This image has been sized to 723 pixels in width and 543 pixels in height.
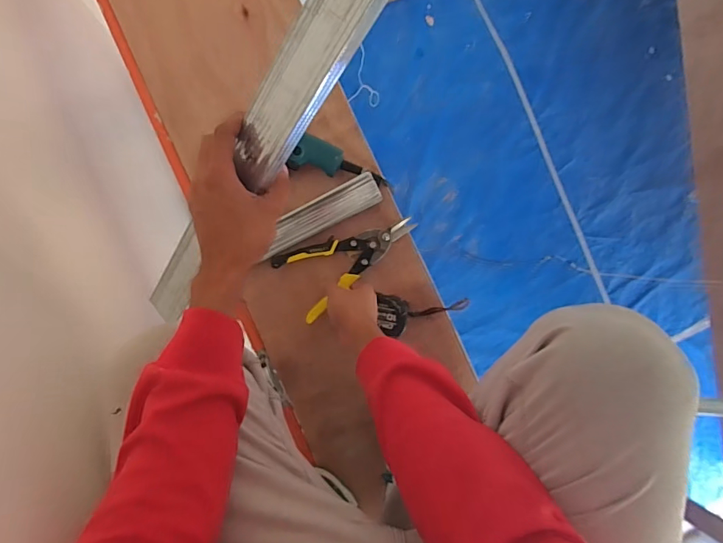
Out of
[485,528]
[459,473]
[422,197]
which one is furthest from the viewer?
[422,197]

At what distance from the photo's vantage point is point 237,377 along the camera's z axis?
0.392m

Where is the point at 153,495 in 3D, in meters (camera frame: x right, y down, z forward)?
(-0.153, 0.163, 0.327)

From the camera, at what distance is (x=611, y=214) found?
2259 mm

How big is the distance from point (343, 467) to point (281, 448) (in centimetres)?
37.7

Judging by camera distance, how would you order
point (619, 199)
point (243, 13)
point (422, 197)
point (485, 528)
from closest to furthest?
point (485, 528), point (243, 13), point (422, 197), point (619, 199)

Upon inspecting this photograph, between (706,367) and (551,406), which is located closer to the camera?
(551,406)

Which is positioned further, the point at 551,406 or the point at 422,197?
the point at 422,197

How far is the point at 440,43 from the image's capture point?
2105mm

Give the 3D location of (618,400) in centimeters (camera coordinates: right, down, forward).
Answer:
(18.0, 9.0, 32.7)

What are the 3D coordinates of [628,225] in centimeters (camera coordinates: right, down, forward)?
(130.9, -22.9, 227.0)

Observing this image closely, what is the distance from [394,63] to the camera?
2028 mm

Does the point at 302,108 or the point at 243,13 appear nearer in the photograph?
the point at 302,108

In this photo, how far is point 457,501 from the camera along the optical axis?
1.106ft

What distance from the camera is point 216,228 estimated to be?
39.2 centimetres

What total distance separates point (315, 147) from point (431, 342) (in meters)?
0.370

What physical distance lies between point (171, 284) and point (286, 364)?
33.9 centimetres

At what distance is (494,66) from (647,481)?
7.214ft

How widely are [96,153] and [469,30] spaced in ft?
6.203

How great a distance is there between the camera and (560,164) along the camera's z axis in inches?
88.00

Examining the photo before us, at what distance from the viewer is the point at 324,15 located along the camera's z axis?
33.6 cm

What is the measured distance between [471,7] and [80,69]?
1.874 metres

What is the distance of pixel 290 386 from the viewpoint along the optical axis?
80.3cm
